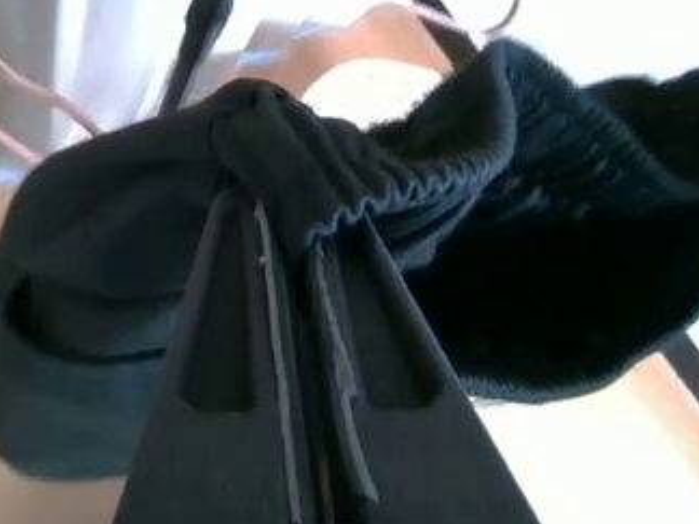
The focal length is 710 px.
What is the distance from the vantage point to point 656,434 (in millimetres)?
1642

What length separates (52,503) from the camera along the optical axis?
1112 mm

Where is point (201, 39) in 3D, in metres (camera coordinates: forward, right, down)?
(0.582, -0.125, -0.190)

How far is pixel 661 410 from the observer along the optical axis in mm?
1668

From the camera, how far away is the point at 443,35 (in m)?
1.695

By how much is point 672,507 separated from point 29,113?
4.822 feet

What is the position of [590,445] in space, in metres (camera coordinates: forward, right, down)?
(1.568, 0.483, 0.374)

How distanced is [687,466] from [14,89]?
1.530 meters

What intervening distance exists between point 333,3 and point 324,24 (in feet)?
0.355

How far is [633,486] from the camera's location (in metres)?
1.575

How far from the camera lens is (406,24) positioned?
1.704 metres

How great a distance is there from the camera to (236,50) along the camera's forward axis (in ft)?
4.267

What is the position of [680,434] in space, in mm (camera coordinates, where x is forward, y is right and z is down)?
(1667, 697, 367)

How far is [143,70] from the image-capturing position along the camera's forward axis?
1.117 metres

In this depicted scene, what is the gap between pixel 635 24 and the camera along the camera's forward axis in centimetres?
138.2
